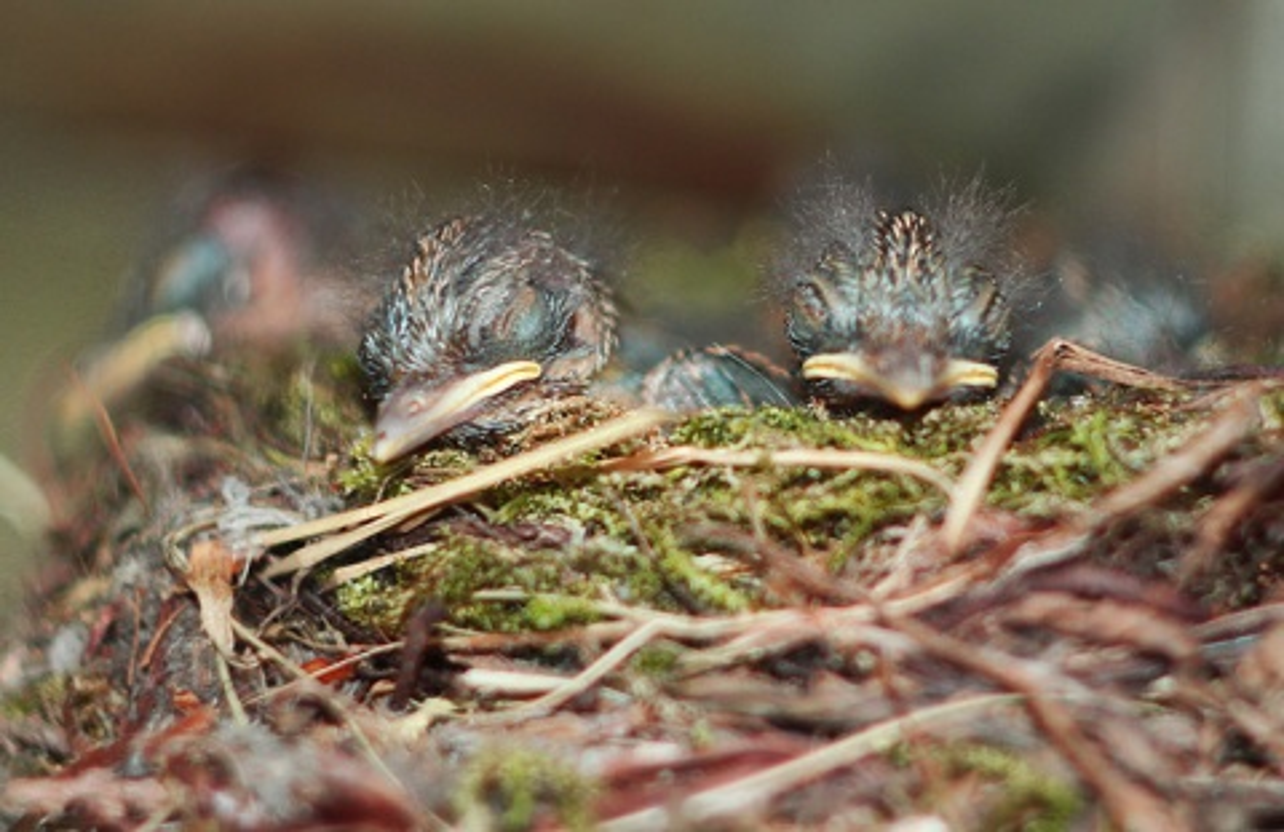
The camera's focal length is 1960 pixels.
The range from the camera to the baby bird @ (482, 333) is six inches.
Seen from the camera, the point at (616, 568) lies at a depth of five inches.
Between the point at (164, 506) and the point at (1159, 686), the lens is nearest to the point at (1159, 686).
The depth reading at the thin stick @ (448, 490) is five inches.
